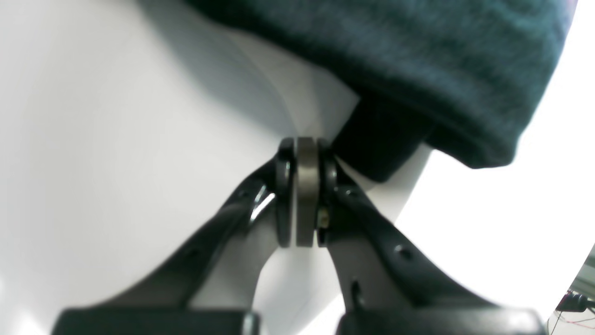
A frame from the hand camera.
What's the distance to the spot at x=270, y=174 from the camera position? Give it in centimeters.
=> 9.5 centimeters
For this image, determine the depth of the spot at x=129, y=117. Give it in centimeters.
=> 10.3 centimeters
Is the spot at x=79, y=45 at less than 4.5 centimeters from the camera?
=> no
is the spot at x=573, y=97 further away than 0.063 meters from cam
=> yes
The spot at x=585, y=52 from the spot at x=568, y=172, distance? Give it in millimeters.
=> 60 millimeters
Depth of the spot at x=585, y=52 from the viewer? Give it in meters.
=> 0.121 meters
